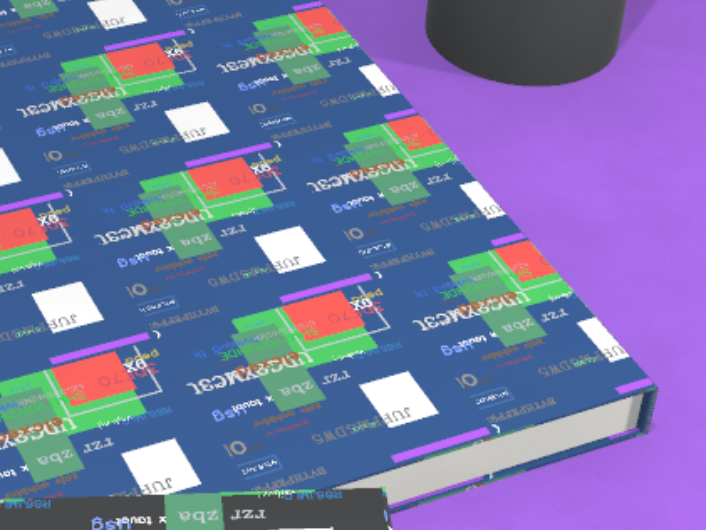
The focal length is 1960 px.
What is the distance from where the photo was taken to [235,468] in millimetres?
436

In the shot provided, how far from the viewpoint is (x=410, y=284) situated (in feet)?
1.609

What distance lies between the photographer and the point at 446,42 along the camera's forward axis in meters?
0.596

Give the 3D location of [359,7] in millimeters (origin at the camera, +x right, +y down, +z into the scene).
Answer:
(2, -81, 619)

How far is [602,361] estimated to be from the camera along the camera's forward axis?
473 mm

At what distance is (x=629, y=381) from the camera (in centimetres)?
46.8

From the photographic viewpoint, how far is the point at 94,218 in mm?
502

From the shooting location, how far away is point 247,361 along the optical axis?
464mm

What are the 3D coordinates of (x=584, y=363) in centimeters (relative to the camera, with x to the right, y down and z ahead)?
(5.5, 2.4, 47.2)

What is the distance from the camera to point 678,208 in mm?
549

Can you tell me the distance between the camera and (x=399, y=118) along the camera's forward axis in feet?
1.791
